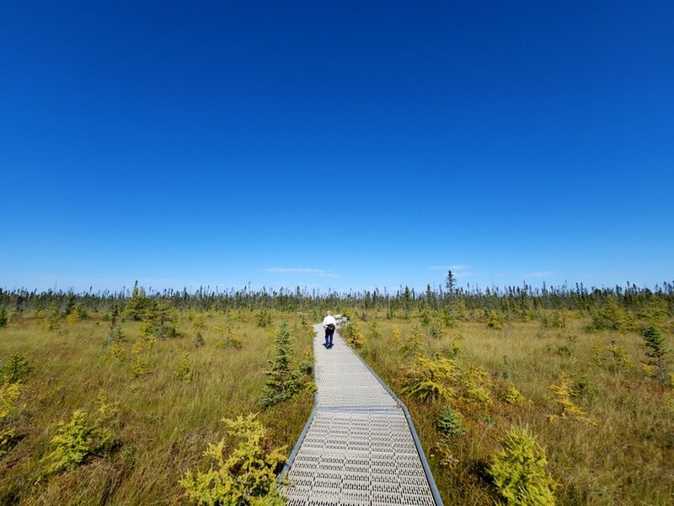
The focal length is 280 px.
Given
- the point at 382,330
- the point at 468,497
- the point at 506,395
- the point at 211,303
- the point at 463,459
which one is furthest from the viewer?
the point at 211,303

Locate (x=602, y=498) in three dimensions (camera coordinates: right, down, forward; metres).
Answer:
(3.45, 3.18, 3.63)

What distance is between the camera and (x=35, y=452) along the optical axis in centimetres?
426

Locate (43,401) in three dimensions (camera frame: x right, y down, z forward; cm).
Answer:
(-659, 332, 629)

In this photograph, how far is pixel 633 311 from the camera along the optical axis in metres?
42.5

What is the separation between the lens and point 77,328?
2144 cm

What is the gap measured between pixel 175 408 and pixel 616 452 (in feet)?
28.3

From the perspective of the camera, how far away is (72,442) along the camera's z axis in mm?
3842

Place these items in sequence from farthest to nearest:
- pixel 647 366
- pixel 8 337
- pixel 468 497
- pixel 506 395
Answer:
pixel 8 337 > pixel 647 366 > pixel 506 395 > pixel 468 497

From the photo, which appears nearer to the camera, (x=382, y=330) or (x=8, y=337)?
(x=8, y=337)

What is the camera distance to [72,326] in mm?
22719

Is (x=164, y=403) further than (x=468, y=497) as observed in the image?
Yes

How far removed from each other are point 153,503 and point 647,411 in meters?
10.6

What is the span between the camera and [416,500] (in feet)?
11.0

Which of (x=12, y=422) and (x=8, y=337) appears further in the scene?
(x=8, y=337)

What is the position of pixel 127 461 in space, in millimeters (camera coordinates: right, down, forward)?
(-3182, 3169, 4262)

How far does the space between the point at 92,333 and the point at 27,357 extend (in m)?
10.2

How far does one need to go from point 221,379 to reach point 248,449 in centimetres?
596

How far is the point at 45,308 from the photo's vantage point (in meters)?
51.5

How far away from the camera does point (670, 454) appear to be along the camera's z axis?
509 cm

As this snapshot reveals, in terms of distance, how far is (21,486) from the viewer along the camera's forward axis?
11.9ft

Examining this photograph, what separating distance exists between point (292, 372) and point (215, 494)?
444 centimetres

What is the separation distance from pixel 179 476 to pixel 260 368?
232 inches
